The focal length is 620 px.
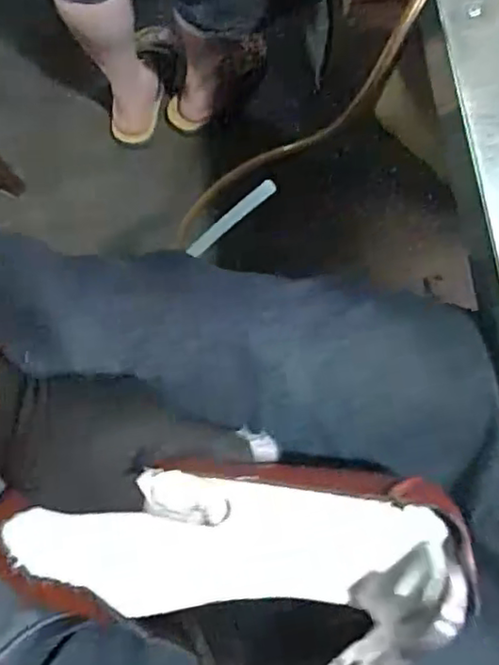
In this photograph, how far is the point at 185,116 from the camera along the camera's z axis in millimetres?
1127

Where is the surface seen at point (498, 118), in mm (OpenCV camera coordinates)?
(166, -146, 408)

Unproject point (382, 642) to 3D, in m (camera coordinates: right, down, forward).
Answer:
(0.062, 0.145, 0.316)

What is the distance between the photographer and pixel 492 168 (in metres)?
0.403

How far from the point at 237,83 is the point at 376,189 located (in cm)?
69.5

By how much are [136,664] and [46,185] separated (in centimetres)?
104.0

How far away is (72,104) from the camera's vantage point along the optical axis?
1148mm

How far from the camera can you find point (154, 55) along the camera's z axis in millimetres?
1113

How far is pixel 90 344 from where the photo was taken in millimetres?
393

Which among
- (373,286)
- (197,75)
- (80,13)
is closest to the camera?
(373,286)

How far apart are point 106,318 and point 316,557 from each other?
19.3 cm

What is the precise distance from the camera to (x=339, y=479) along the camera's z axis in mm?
352

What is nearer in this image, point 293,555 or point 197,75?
point 293,555

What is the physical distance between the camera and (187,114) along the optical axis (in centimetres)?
112.4

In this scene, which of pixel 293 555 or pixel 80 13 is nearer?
pixel 293 555

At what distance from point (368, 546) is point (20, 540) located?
0.206 m

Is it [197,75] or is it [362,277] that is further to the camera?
[197,75]

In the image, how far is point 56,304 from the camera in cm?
41.0

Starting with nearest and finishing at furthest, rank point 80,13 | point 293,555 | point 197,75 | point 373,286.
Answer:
point 293,555, point 373,286, point 80,13, point 197,75

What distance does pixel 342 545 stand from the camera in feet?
1.200

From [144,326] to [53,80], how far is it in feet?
3.081

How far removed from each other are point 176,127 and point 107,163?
0.541 ft

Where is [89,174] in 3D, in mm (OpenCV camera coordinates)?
(-329, -329, 1217)
